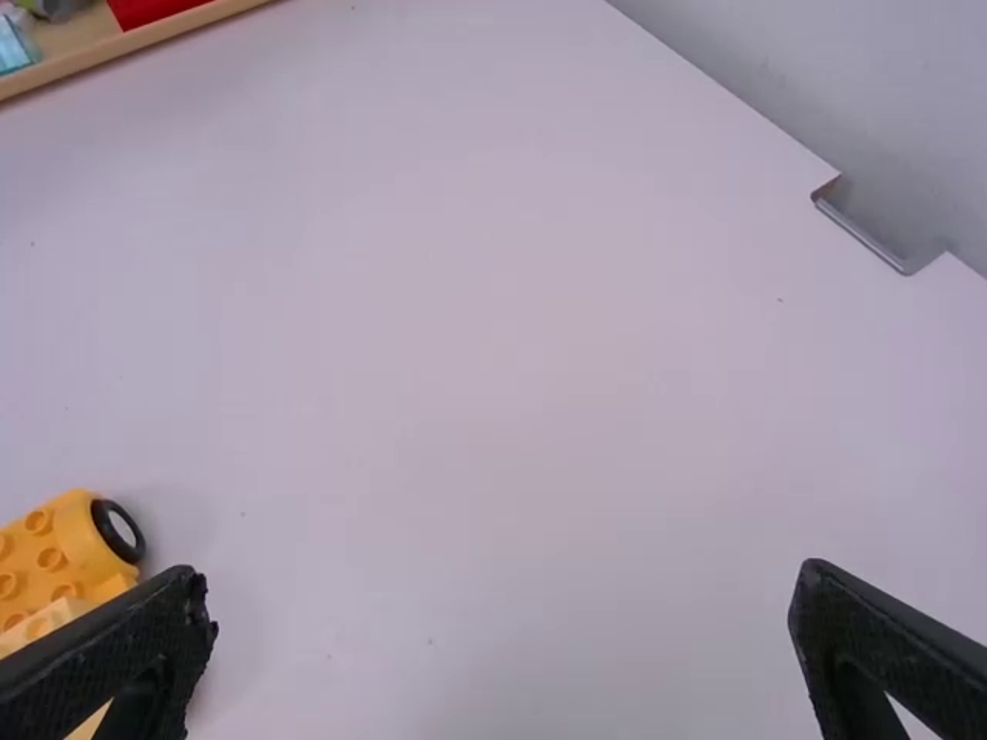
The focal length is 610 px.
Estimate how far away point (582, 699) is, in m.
0.21
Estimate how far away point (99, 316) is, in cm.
28.8
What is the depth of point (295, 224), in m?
0.31
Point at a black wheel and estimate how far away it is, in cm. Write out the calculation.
Pixel: (117, 528)
Edges: (98, 498), (139, 560)
Apparent size = √((139 - 98)² + (560 - 498)²) = 74 px
Real size ≈ 2.8 cm
Distance from the camera = focal length × real size / apparent size = 610 × 2.8 / 74 = 23.1 cm
